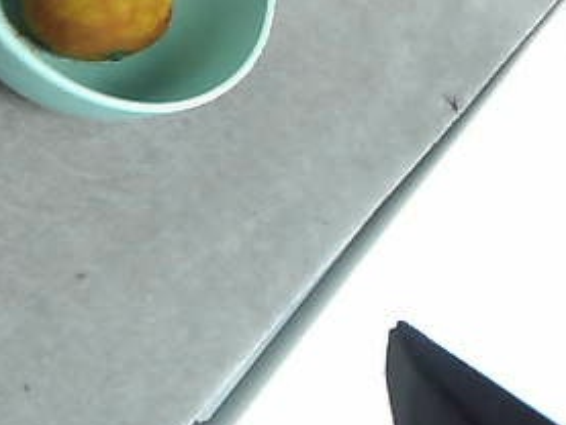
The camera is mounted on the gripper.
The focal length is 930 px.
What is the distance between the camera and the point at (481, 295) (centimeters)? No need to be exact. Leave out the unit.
42

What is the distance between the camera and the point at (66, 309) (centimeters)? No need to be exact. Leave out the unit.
31

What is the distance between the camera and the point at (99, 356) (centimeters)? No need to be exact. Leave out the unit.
31

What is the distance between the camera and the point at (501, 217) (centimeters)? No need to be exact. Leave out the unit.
44

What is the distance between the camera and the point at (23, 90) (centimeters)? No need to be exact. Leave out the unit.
29

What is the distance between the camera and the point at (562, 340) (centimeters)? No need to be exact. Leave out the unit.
44

